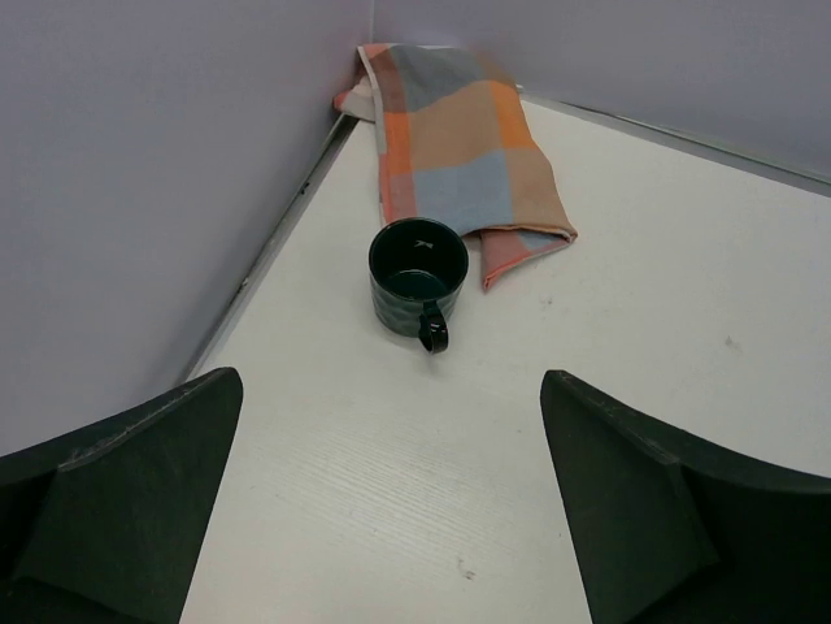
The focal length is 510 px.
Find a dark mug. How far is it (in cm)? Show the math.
Location: (417, 254)
Endpoints: (399, 333), (429, 219)
Size in pixels = sqrt((429 - 399)^2 + (333 - 219)^2) = 118 px
True size: about 11.0 cm
Depth = focal length * true size / size in pixels = 510 * 11.0 / 118 = 47.5 cm
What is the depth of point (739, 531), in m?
0.06
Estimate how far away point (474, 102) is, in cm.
59.1
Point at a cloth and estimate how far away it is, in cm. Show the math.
Location: (462, 165)
Endpoints: (380, 186), (525, 123)
Size in pixels = sqrt((525 - 380)^2 + (186 - 123)^2) = 158 px
True size: about 18.3 cm
Depth = focal length * true size / size in pixels = 510 * 18.3 / 158 = 59.1 cm
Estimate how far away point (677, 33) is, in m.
0.57
